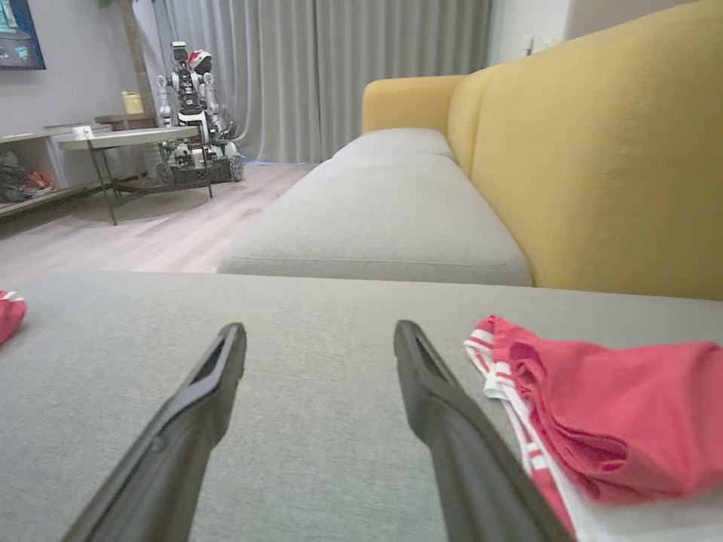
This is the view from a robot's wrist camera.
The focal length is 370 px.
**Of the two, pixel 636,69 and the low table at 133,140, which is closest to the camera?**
pixel 636,69

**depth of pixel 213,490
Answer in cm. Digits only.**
19.4

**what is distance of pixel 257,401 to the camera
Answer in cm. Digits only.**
25.4

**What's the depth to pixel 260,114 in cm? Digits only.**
368.5

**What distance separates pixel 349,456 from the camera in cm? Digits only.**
21.7

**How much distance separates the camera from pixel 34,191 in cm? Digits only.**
201.2

